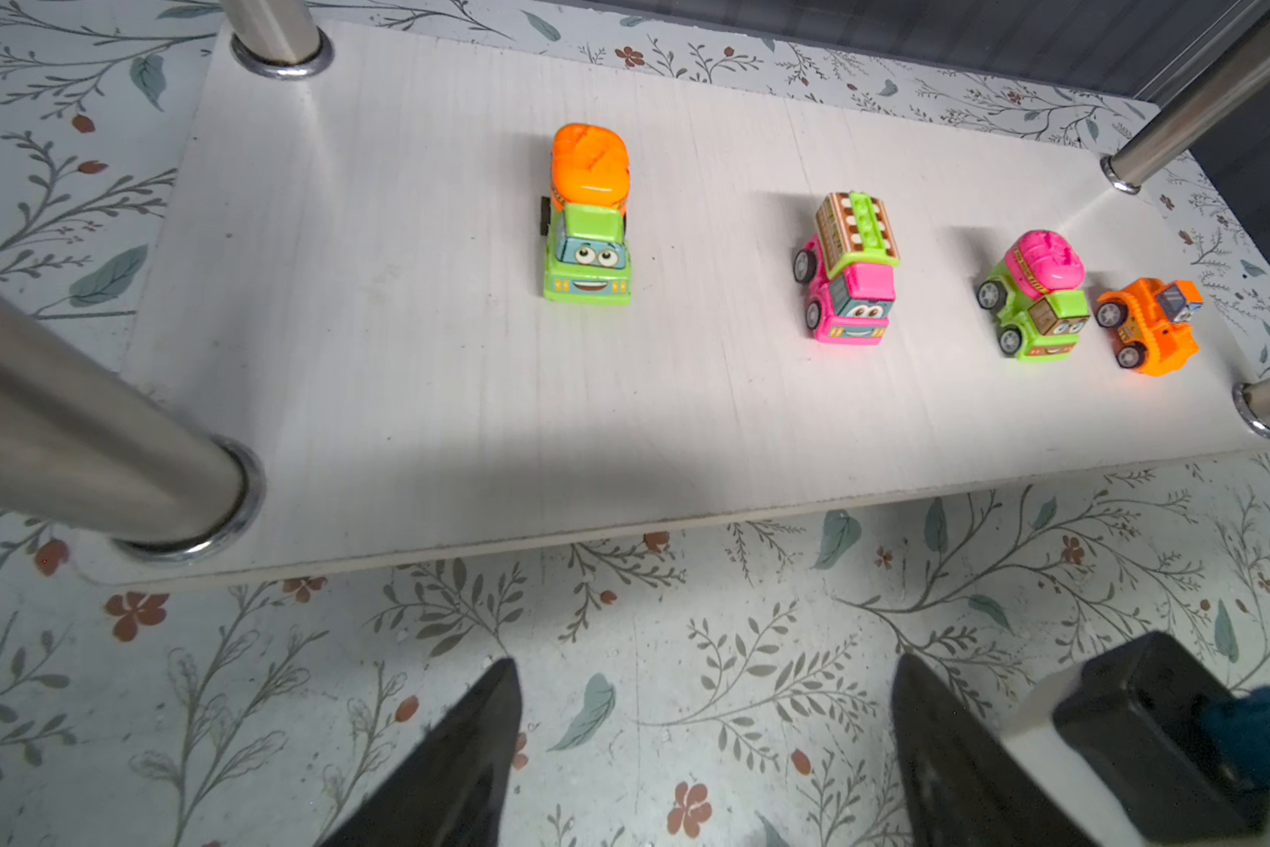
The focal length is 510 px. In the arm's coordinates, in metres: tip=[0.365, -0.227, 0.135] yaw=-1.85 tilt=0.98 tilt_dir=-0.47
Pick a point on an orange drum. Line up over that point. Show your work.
Orange drum: pixel (590, 166)
Going straight down, the gripper lands at: (616, 686)
Error right in the picture ~ -0.032 m
Error up in the picture ~ 0.137 m
Picture right, in the arm's axes = (cos(yaw), sin(yaw)) = (cos(-1.85), sin(-1.85)) = (-0.276, -0.961)
Picture up, in the arm's axes = (-sin(yaw), cos(yaw)) = (0.961, -0.276)
Move = error right * picture right + error up * picture up = -0.032 * (-0.276, -0.961) + 0.137 * (0.961, -0.276) = (0.140, -0.007) m
New position = tip + move = (0.365, -0.227) + (0.140, -0.007) = (0.505, -0.234) m
Distance to move = sqrt(0.140**2 + (-0.007)**2) = 0.140 m
Lined up before moving (within 0.02 m)? 0.140 >= 0.02, so no
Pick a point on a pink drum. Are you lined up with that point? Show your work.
Pink drum: pixel (1049, 259)
Going straight down, the gripper lands at: (616, 686)
Error right in the picture ~ 0.161 m
Error up in the picture ~ 0.150 m
Picture right, in the arm's axes = (cos(yaw), sin(yaw)) = (cos(-1.85), sin(-1.85)) = (-0.276, -0.961)
Picture up, in the arm's axes = (-sin(yaw), cos(yaw)) = (0.961, -0.276)
Move = error right * picture right + error up * picture up = 0.161 * (-0.276, -0.961) + 0.150 * (0.961, -0.276) = (0.100, -0.196) m
New position = tip + move = (0.365, -0.227) + (0.100, -0.196) = (0.465, -0.423) m
Distance to move = sqrt(0.100**2 + (-0.196)**2) = 0.220 m
Lined up (within 0.02 m)? 0.220 >= 0.02, so no
